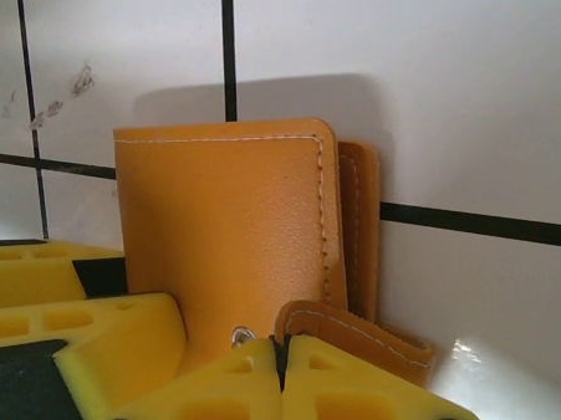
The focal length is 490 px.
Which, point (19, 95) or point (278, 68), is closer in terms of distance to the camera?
point (278, 68)

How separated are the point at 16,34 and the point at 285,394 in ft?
0.568

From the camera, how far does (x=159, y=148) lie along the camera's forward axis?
0.406ft

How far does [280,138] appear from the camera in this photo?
0.333 feet

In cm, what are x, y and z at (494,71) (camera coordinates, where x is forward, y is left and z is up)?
(8.8, -3.9, 2.5)

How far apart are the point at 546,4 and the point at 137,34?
0.348 ft

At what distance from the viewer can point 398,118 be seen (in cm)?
10.1

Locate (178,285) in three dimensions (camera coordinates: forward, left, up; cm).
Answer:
(13.0, 2.7, -2.0)

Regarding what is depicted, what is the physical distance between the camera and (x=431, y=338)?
0.351ft

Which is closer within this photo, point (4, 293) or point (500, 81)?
point (500, 81)

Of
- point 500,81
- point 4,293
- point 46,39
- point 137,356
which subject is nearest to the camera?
point 500,81

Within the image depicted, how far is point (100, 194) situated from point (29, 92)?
2.09 inches

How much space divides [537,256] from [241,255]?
0.060m

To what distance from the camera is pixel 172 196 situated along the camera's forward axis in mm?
124

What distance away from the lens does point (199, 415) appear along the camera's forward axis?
0.073 m

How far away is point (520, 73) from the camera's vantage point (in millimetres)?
86

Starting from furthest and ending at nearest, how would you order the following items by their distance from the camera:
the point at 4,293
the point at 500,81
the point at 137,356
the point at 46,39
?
1. the point at 46,39
2. the point at 4,293
3. the point at 137,356
4. the point at 500,81

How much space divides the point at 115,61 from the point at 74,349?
0.300 ft

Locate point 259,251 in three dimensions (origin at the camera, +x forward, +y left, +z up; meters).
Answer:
(0.110, 0.005, -0.009)

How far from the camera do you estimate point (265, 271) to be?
0.110 meters

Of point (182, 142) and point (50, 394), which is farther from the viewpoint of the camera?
point (182, 142)

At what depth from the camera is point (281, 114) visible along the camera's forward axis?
11.7 centimetres

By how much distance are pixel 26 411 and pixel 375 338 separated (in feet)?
0.223
